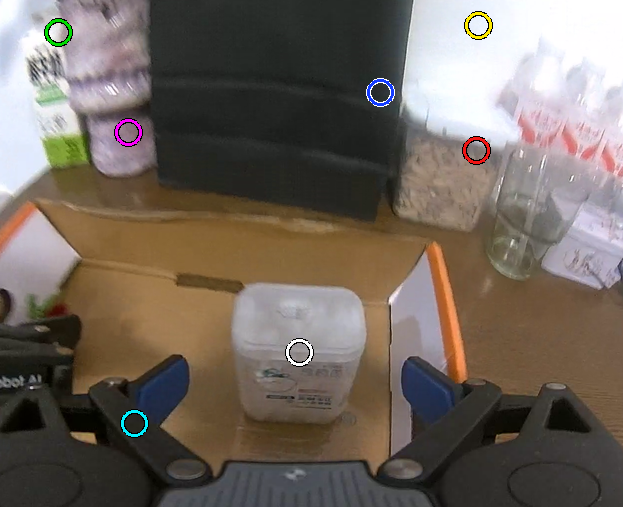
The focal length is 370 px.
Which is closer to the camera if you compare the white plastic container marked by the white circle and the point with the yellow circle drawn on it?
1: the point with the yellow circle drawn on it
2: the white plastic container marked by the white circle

2

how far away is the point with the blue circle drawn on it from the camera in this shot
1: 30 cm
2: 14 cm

1

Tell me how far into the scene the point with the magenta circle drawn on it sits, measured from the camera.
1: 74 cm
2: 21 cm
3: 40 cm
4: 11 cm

3

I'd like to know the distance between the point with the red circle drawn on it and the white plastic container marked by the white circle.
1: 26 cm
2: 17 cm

1

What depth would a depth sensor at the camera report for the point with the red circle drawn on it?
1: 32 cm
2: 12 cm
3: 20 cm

1

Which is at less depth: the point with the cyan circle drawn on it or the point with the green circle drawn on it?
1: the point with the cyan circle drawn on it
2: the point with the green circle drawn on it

1

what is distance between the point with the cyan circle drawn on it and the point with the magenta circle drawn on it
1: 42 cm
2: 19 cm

1

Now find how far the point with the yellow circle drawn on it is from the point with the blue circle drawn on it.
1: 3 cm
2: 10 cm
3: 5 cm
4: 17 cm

4

